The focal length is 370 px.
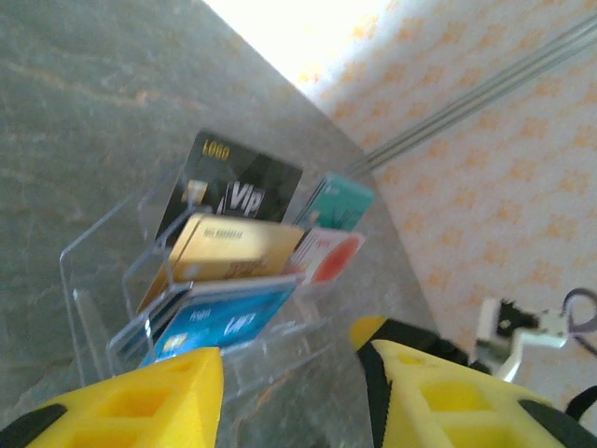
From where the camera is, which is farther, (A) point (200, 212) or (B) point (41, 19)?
(B) point (41, 19)

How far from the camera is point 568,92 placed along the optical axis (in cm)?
75.0

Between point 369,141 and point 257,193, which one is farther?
point 369,141

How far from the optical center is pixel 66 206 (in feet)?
0.678

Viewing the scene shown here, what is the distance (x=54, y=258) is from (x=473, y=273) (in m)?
0.771

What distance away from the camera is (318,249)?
25.3 centimetres

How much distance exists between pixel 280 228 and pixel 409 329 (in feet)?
0.416

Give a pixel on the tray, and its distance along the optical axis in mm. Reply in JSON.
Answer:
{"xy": [93, 271], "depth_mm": 202}

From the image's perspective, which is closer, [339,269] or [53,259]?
[53,259]

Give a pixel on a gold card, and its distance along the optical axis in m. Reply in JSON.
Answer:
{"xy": [233, 247], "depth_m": 0.176}

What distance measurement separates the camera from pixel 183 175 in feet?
0.496

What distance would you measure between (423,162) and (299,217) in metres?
0.747

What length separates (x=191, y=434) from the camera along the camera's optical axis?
65mm

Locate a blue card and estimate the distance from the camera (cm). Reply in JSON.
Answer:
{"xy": [219, 322], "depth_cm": 18.1}

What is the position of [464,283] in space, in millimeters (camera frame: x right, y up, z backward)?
(360, -124, -774)

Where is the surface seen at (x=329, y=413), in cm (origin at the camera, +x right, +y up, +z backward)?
(3.1, -16.3, -31.5)

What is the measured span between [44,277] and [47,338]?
0.030 metres

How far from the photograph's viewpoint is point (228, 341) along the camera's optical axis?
0.204 meters

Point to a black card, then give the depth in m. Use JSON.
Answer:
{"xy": [238, 191], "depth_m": 0.181}

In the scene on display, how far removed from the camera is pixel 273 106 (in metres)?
0.555

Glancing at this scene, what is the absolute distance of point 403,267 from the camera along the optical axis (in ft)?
2.405
